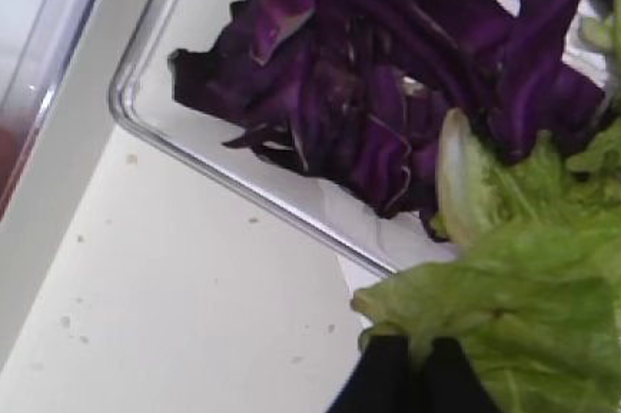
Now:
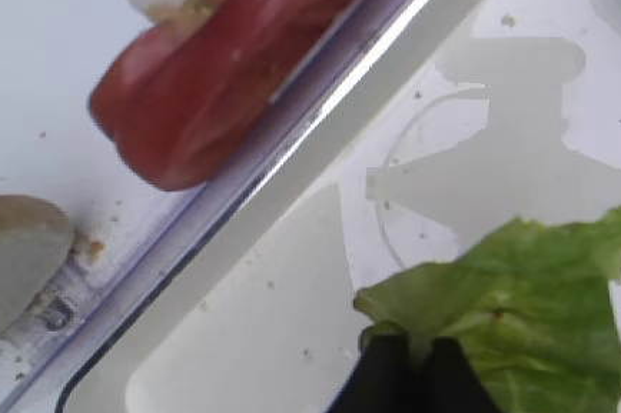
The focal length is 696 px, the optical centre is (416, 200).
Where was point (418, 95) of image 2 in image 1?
[82, 236]
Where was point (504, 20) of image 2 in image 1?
[131, 157]
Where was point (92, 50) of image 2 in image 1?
out of view
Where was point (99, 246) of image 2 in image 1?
out of view
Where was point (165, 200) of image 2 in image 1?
out of view
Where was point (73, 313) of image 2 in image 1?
out of view
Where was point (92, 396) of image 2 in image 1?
out of view
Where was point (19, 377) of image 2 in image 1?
out of view
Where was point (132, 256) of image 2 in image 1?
out of view
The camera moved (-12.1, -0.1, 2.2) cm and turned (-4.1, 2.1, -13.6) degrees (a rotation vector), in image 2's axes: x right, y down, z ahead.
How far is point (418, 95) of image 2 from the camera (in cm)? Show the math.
In image 1: (82, 236)
Lens distortion: small
Corrected for the turn = (82, 236) rotated by (4.1, -2.1, 13.6) degrees = (56, 103)
Parallax in x = 56 - 418 = -362 px
Pixels from centre = 56 - 416 = -360 px
Depth = (focal length × move right - pixels from centre × move ahead) / parallax = (696 × (-12.1) - (-360) × 2.2) / (-362) = (-8421.6 - (-792)) / (-362) = -7629.6 / (-362) = 21.1 cm
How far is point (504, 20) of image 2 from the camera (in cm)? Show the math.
In image 1: (131, 157)
Lens distortion: small
Corrected for the turn = (131, 157) rotated by (4.1, -2.1, 13.6) degrees = (122, 35)
Parallax in x = 122 - 504 = -382 px
Pixels from centre = 122 - 416 = -294 px
Depth = (focal length × move right - pixels from centre × move ahead) / parallax = (696 × (-12.1) - (-294) × 2.2) / (-382) = (-8421.6 - (-646.8)) / (-382) = -7774.8 / (-382) = 20.4 cm
